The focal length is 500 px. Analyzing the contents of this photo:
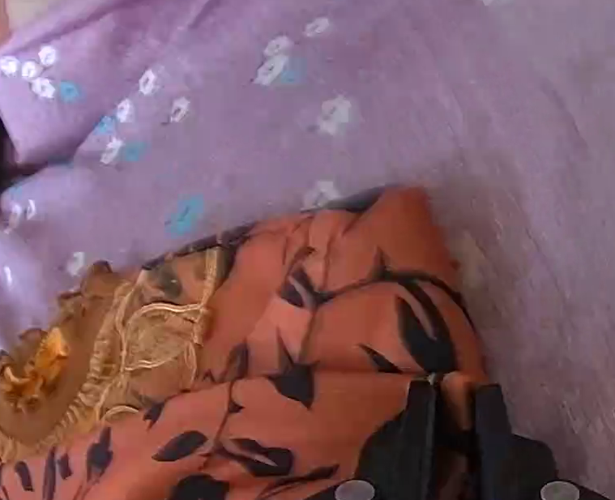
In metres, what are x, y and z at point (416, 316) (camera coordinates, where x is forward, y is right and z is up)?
(0.124, 0.028, -0.017)

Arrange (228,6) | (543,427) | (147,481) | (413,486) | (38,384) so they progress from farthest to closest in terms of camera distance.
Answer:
1. (228,6)
2. (38,384)
3. (147,481)
4. (543,427)
5. (413,486)

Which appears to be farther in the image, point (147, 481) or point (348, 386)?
point (147, 481)

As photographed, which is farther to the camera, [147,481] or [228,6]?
[228,6]

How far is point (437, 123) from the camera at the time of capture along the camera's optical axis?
0.183m

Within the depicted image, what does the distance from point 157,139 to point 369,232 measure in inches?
8.73

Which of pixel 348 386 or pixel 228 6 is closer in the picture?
pixel 348 386

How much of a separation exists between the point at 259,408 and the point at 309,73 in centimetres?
18.3

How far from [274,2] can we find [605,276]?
291mm

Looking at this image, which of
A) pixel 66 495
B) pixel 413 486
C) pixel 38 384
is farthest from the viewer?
pixel 38 384

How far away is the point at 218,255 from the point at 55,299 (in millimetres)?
175

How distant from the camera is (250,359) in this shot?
0.513 ft

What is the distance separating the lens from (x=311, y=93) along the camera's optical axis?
0.792 feet

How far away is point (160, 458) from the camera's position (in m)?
0.142

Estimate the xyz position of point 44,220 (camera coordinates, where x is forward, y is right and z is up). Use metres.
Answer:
(0.374, -0.223, 0.025)

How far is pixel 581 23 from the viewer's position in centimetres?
16.6

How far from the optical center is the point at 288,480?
0.364ft

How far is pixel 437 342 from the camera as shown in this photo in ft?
0.389

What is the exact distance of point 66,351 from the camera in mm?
243

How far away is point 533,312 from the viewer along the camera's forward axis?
128mm

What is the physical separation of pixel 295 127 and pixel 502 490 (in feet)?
0.639

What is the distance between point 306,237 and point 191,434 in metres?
0.073

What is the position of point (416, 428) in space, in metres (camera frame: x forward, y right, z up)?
(0.089, 0.020, -0.034)
